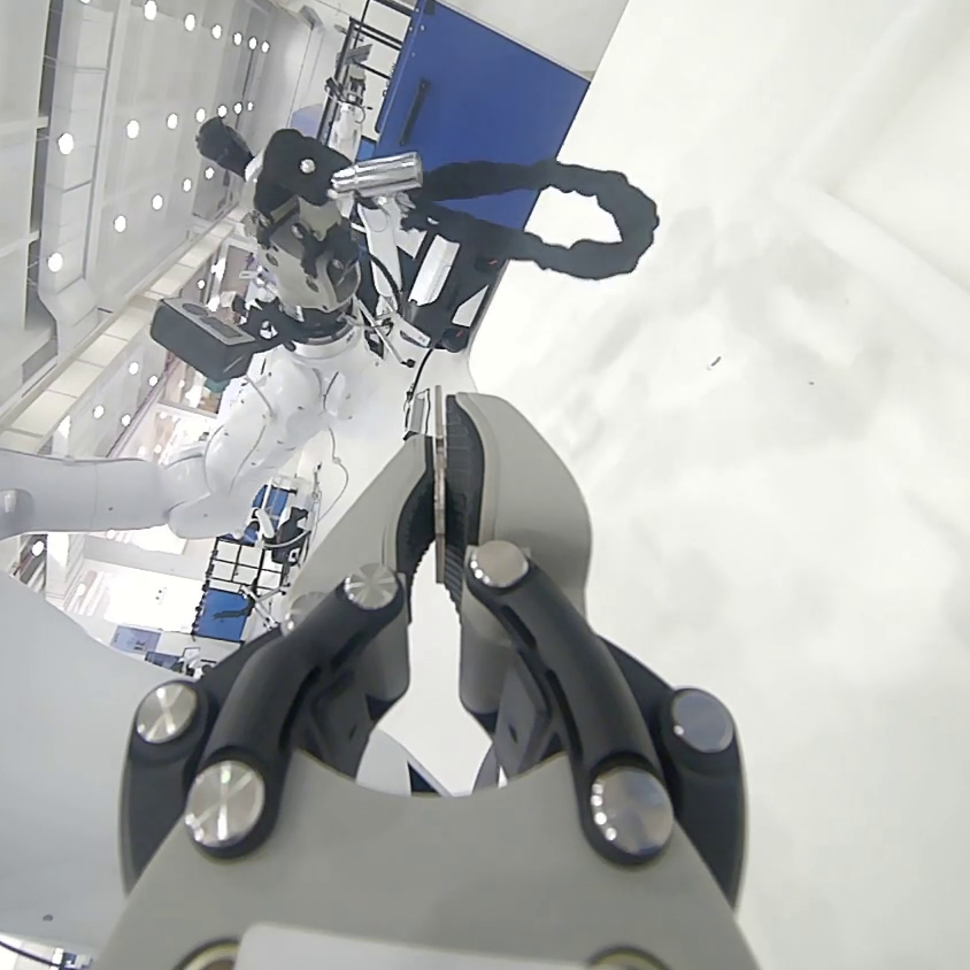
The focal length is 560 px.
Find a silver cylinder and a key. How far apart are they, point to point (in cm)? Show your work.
Silver cylinder: at (383, 175), depth ≈ 32.1 cm
Key: at (438, 449), depth ≈ 11.9 cm
Offset in the image plane ≈ 15.4 cm
Depth offset = 32.1 − 11.9 = 20.2 cm
Total distance = √(offset in the image plane² + depth offset²) = √(15.4² + 20.2²) = 25.4 cm
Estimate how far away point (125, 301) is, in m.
5.831
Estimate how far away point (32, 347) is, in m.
4.994
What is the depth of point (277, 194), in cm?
33.4
